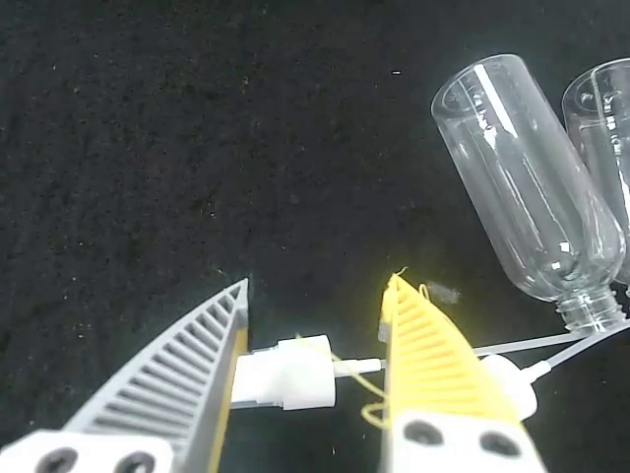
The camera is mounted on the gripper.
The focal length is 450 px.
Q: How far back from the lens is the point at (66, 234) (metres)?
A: 0.167 m.
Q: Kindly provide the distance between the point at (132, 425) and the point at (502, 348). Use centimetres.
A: 14.1 cm.
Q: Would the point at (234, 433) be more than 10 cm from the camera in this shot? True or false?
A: True.
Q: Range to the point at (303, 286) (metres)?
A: 0.171 m.
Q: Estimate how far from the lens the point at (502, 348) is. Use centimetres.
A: 17.1 cm.
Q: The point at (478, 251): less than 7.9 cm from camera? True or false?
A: False.
